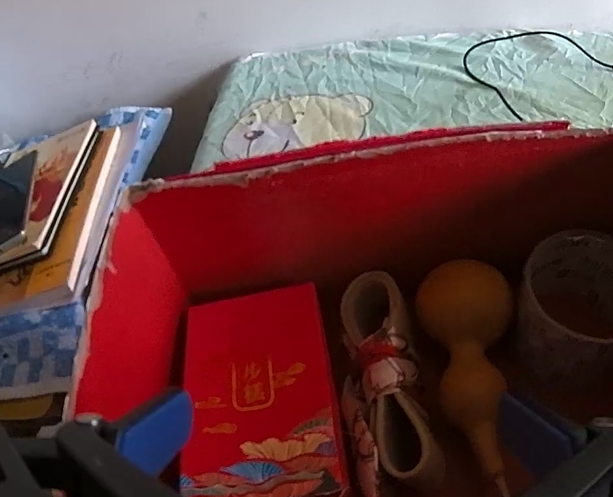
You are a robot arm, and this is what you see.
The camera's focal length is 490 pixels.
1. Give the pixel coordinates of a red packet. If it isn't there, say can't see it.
262,396
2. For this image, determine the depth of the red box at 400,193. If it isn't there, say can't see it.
0.259 m
